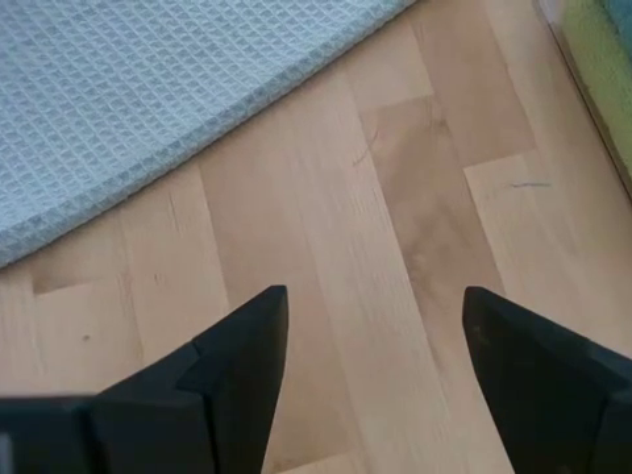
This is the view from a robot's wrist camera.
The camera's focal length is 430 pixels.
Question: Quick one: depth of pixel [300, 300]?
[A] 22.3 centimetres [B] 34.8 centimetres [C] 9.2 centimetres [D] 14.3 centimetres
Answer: [A] 22.3 centimetres

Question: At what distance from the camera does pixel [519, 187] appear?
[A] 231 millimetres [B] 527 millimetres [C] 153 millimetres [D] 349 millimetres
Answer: [A] 231 millimetres

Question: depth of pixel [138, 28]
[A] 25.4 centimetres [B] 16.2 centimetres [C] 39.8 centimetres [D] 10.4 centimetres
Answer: [A] 25.4 centimetres

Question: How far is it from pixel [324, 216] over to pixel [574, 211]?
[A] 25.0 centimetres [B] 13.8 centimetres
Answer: [B] 13.8 centimetres

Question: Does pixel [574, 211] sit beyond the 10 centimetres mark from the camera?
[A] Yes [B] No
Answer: [A] Yes

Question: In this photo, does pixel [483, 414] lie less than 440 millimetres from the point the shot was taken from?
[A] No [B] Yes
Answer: [B] Yes

